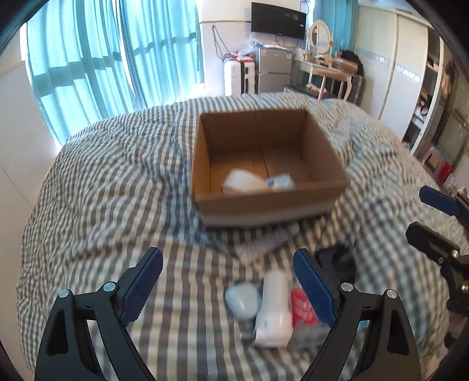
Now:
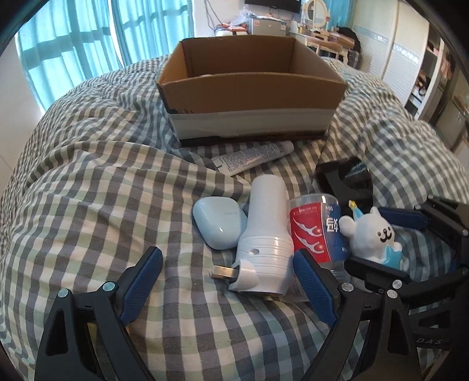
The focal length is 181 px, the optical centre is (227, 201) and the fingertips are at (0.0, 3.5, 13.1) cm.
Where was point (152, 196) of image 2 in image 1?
[197, 287]
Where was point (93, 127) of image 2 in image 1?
[130, 214]
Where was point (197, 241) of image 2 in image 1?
[229, 317]
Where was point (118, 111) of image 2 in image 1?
[147, 189]
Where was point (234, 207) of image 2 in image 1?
[253, 291]
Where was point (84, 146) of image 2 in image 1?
[130, 243]
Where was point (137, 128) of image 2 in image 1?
[166, 208]
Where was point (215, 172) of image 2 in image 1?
[238, 264]
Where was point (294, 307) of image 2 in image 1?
[294, 352]
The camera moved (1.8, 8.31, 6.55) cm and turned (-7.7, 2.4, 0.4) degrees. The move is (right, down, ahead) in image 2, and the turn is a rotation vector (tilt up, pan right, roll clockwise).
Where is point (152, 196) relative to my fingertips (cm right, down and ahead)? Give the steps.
Match in image 1: (197, 287)
Lens distortion: too large to triangulate
Depth by eye: about 13.8 cm
Right of the camera: about -6.1 cm
Down from the camera: about -0.3 cm
Offset = (right, down, depth) - fingertips = (-6.1, -0.3, 13.8) - (0.0, 3.5, 13.1) = (-6.1, -3.8, 0.7) cm
If I closed now, would that point be between the fingertips? no
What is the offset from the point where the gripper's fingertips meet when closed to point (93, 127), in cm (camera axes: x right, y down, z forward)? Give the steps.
Match in image 1: (130, 214)
Lens distortion: too large to triangulate
Depth by eye: about 17.1 cm
Right of the camera: about -17.3 cm
Down from the camera: about -9.5 cm
Offset = (right, down, depth) - fingertips = (-17.3, -9.5, 17.1) - (0.0, 3.5, 13.1) = (-17.3, -13.0, 4.0) cm
If I closed now, would that point be between the fingertips? no
